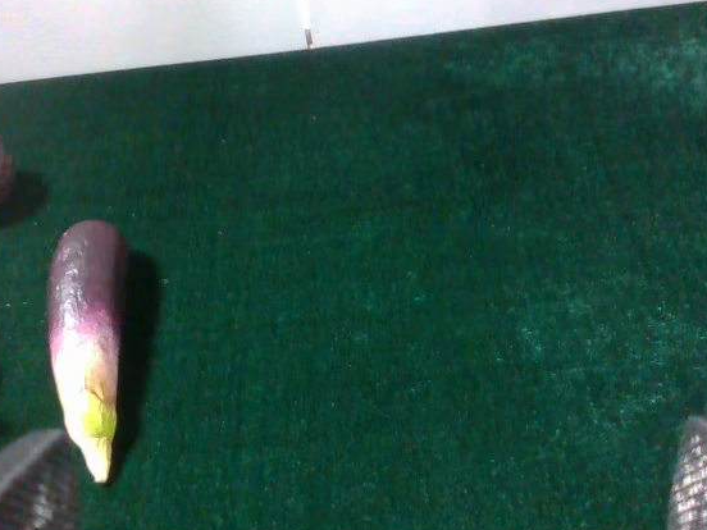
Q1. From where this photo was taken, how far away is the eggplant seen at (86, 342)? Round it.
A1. 17 in

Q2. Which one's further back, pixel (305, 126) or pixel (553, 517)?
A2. pixel (305, 126)

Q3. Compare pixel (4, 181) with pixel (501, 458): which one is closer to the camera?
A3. pixel (501, 458)

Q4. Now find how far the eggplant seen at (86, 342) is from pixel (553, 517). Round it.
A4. 11 in

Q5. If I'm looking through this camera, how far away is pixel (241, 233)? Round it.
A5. 21 in

